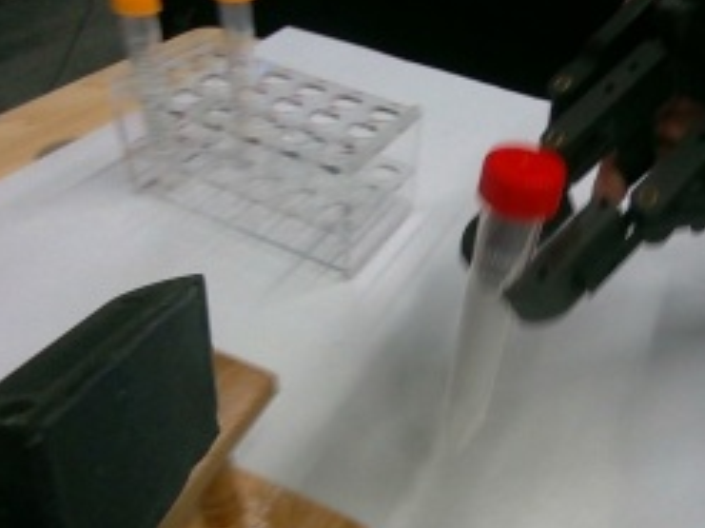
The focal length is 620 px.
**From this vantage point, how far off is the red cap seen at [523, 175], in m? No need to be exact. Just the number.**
0.16

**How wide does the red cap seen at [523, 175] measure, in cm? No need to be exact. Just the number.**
2

